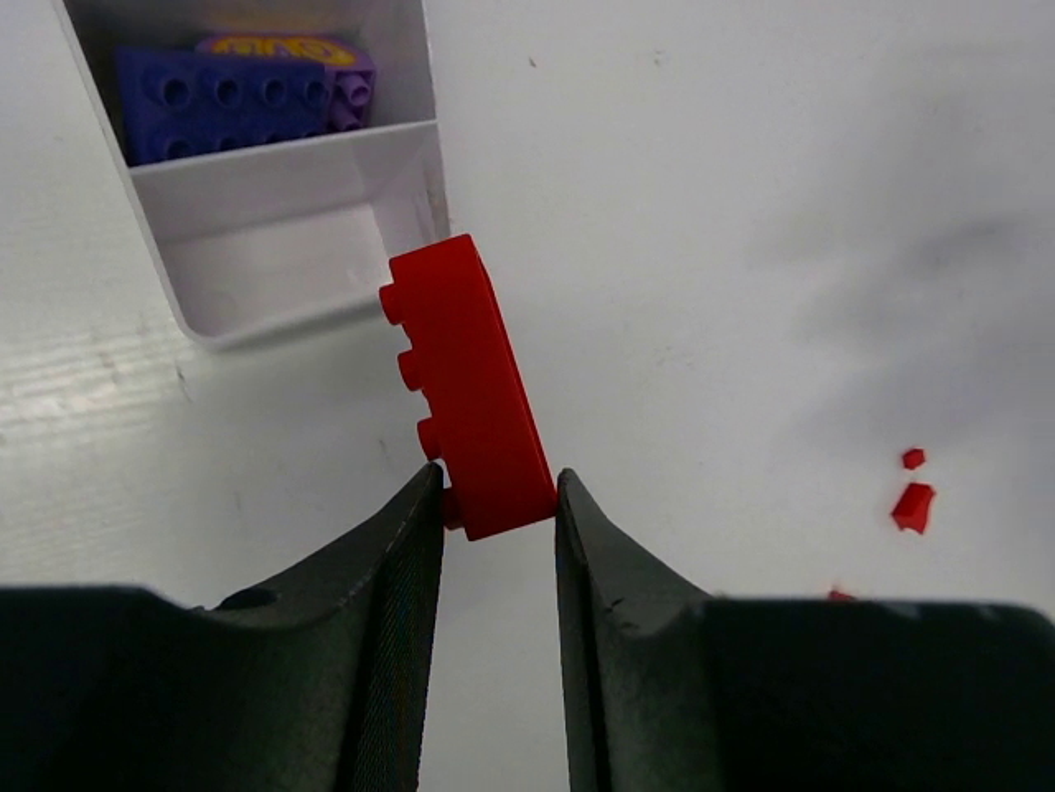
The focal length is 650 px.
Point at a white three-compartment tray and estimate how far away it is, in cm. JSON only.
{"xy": [282, 216], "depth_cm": 26.7}
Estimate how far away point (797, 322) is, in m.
0.41
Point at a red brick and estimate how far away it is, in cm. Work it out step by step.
Location: (470, 388)
Edge pixels: (421, 248), (508, 530)
Apparent size = √((508 − 421)² + (530 − 248)²) = 295 px
True size ≈ 6.3 cm
Distance from the camera = focal length × true size / apparent size = 650 × 6.3 / 295 = 13.9 cm
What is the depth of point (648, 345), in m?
0.36
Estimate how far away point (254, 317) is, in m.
0.27
